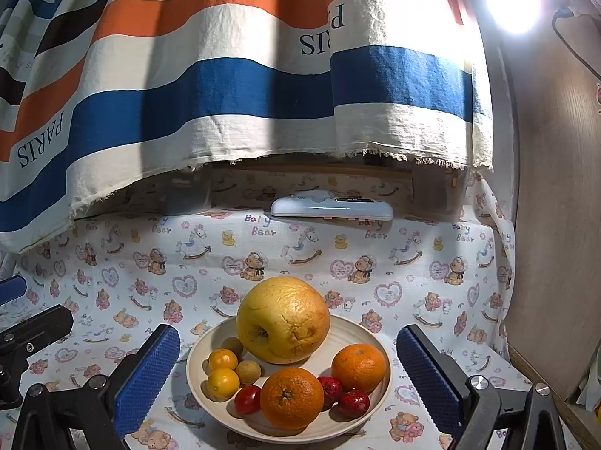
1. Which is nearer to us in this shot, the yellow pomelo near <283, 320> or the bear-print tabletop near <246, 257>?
yellow pomelo
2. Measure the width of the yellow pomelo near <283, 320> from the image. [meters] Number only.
0.085
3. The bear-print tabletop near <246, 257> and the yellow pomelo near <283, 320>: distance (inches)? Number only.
4.5
